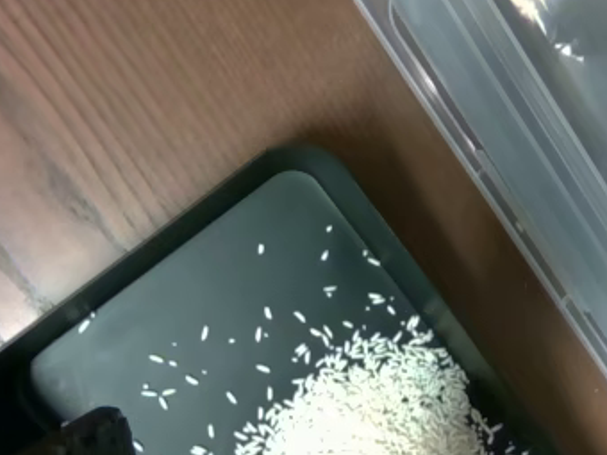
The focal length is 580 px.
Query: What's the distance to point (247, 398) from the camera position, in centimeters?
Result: Approximately 29.1 cm.
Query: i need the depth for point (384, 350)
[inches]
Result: Approximately 11.6 in.
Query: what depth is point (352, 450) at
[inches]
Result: Approximately 11.6 in.
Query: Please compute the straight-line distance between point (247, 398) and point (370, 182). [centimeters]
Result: Approximately 12.3 cm.
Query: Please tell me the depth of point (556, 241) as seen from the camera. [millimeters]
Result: Approximately 283 mm.
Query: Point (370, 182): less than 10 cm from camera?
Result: Nope.
